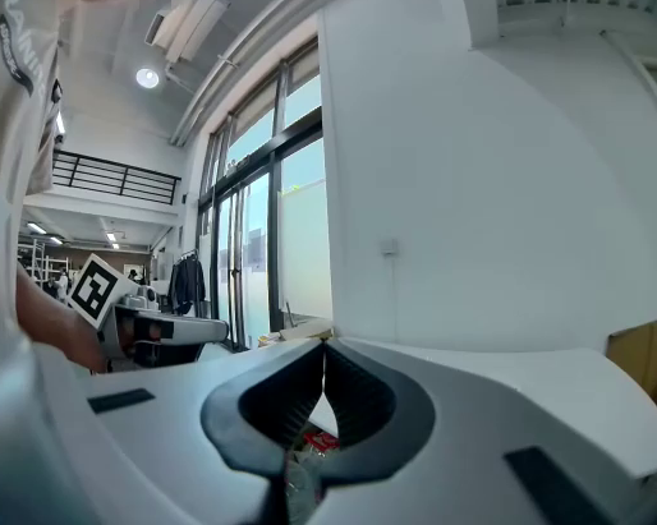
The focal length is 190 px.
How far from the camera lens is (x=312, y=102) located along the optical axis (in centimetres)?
177.4

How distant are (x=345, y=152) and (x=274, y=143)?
1.299 meters

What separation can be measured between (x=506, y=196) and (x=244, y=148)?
10.821 feet

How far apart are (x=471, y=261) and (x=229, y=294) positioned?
2.674 meters

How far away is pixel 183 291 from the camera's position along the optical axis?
2.548 m

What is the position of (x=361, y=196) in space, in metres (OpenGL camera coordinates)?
(0.188, 0.381, -1.057)

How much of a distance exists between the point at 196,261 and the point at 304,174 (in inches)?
90.86

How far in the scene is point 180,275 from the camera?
263.0 centimetres

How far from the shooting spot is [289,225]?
6.197 feet

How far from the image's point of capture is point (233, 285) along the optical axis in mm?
2440

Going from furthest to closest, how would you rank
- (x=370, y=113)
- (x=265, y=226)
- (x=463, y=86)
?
(x=265, y=226)
(x=370, y=113)
(x=463, y=86)

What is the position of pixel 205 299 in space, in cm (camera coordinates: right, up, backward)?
(-215.0, -67.5, -304.3)

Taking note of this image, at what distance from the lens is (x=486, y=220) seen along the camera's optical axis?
0.687 metres

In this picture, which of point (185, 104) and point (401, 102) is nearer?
point (401, 102)

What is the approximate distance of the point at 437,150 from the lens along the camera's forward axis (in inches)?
31.27

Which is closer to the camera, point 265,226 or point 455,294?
point 455,294

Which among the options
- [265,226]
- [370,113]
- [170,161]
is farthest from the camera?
[170,161]

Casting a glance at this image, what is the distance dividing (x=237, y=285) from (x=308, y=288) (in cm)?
122.1

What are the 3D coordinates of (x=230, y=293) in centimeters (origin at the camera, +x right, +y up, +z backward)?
(-132.8, -43.1, -246.8)

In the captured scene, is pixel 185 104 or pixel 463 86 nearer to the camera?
pixel 463 86

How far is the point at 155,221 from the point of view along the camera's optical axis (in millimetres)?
3677

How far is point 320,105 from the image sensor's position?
5.506 feet

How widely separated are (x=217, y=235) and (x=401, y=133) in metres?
3.033
